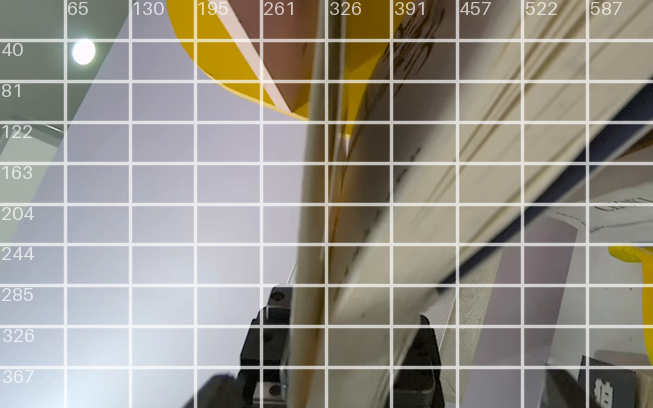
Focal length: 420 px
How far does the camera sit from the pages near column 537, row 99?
The pages near column 537, row 99 sits about 6.6 centimeters away.

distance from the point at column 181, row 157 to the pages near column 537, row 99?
Best guess: 80.4 centimeters.

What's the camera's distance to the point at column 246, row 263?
Approximately 77.5 centimeters.

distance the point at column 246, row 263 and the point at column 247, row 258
Around 0.9 centimeters, point to point.

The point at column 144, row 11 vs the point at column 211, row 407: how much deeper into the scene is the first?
By about 76.0 centimeters.

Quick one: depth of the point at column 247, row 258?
77.6 centimeters, roughly.

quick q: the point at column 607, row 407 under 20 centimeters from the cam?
no

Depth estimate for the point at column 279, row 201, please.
The point at column 279, row 201 sits about 77.7 centimeters away.

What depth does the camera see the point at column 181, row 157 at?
I'd say 81.1 centimeters.

